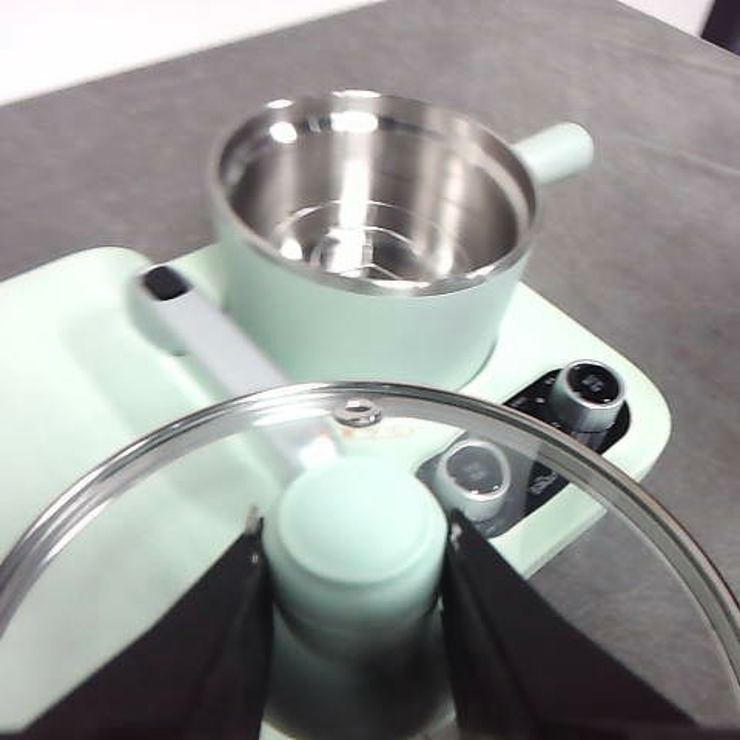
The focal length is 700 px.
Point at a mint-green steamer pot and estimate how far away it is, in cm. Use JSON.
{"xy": [373, 215], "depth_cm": 40.3}
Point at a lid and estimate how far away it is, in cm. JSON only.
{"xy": [350, 469], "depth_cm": 11.9}
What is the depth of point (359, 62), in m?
0.705
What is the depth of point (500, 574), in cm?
9.6
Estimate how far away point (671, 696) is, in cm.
32.1
